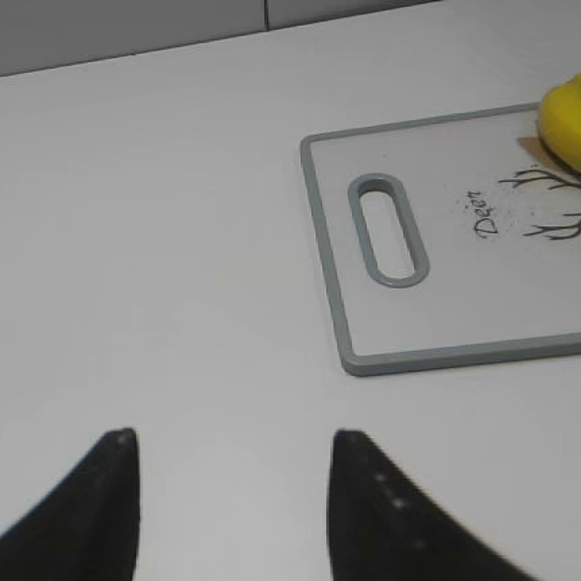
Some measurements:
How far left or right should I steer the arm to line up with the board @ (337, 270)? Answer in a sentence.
The lateral move that lines the hand up with the board @ (337, 270) is 0.073 meters right.

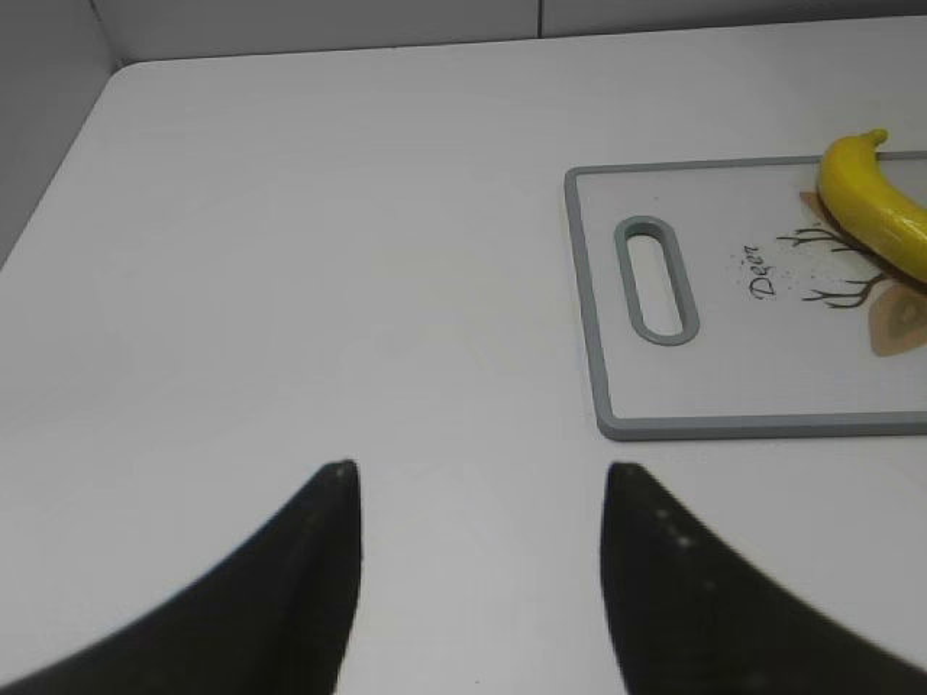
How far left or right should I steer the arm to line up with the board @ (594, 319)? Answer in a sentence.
The lateral move that lines the hand up with the board @ (594, 319) is 0.074 meters right.

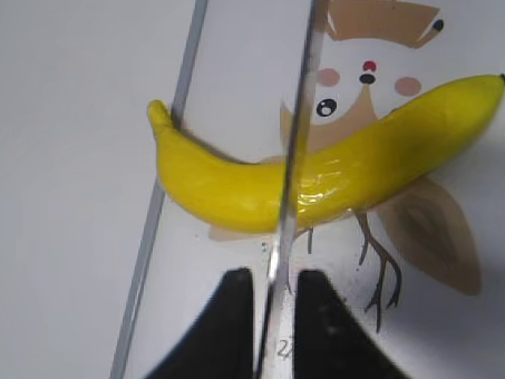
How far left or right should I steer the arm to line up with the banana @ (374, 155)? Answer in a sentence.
The lateral move that lines the hand up with the banana @ (374, 155) is 0.048 meters right.

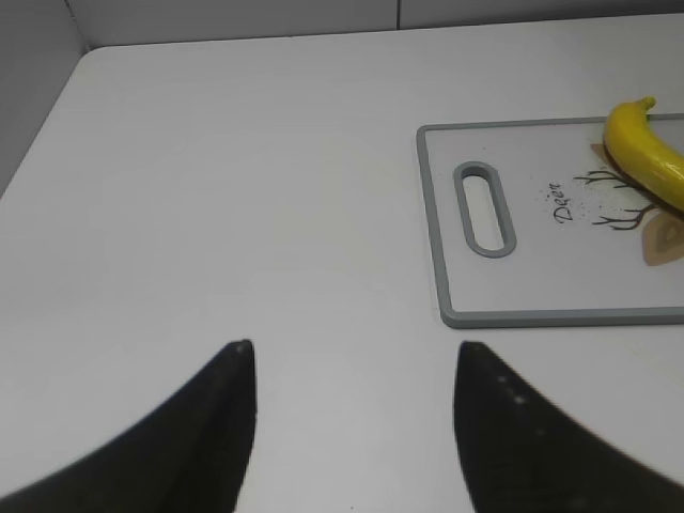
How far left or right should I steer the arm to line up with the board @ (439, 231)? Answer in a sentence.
The lateral move that lines the hand up with the board @ (439, 231) is 0.075 meters right.

